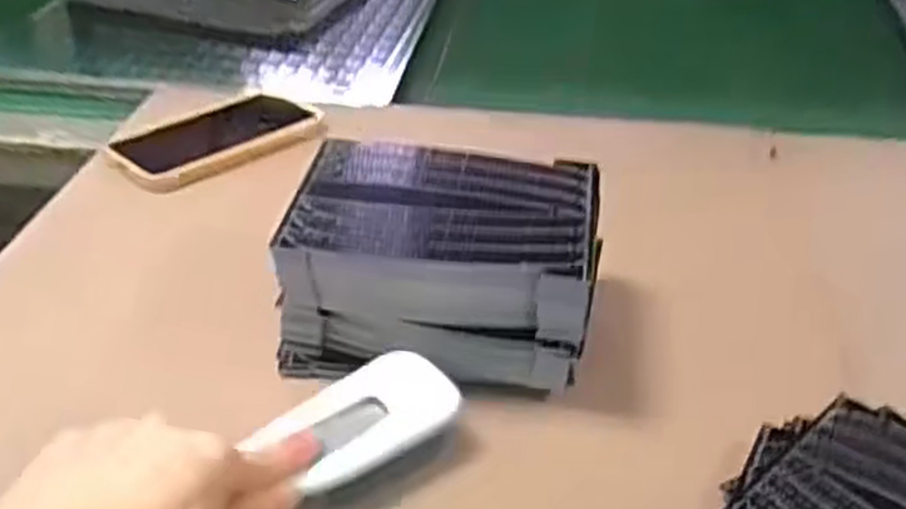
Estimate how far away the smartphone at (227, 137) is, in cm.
72.0
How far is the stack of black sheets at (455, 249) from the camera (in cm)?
52.3
